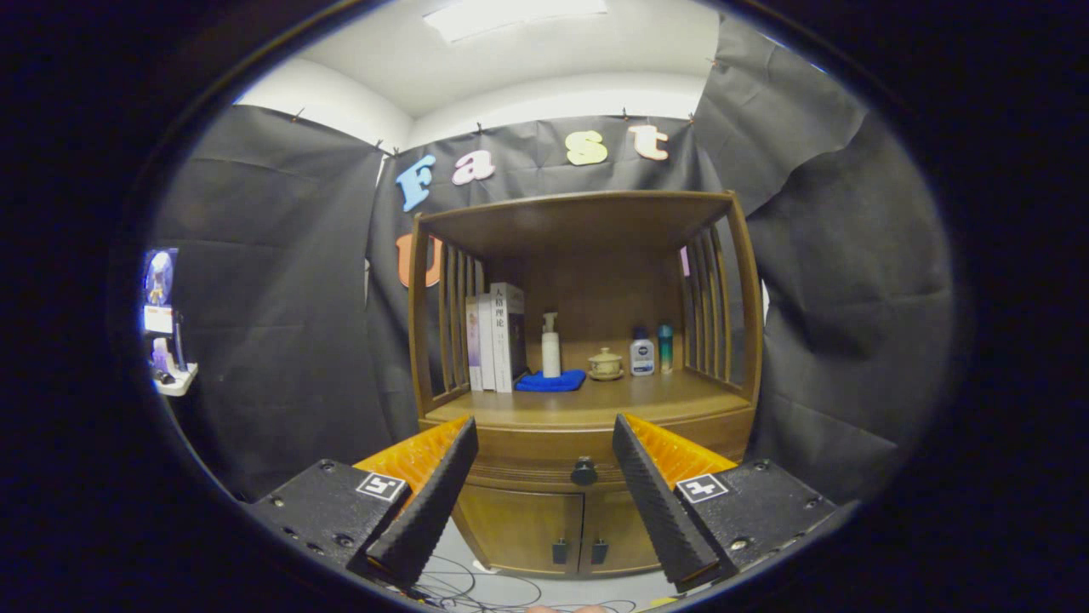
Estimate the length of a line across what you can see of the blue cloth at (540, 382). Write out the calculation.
Physical size ~ 15.4 cm
Opposite edges: (516, 384), (585, 379)
Size in pixels = sqrt((585 - 516)**2 + (384 - 379)**2) = 69 px
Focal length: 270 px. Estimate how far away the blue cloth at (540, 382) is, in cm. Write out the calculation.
Depth = focal length * physical size / size in pixels = 270 * 15.4 / 69 = 60.3 cm
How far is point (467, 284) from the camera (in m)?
0.61
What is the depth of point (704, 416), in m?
0.33
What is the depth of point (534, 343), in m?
0.72
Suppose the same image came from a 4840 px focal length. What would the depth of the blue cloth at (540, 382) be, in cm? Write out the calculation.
Depth = focal length * physical size / size in pixels = 4840 * 15.4 / 69 = 1080.2 cm
